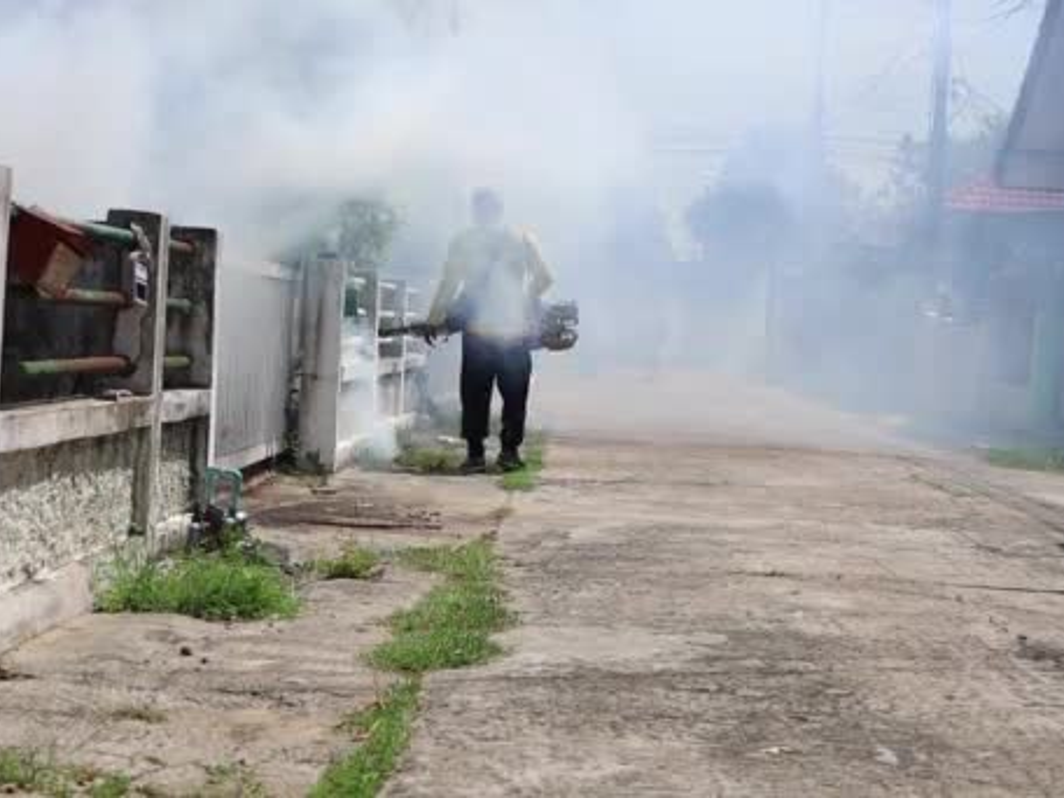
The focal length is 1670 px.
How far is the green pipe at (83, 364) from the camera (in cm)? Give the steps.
Opposite edges: (20, 367), (132, 363)
Physical size ≈ 35.0 cm
Size in pixels = √((132 − 20)² + (367 − 363)²) = 112 px
Distance from the camera = focal length × physical size ÷ size in pixels = 1670 × 35.0 ÷ 112 = 521.9 cm
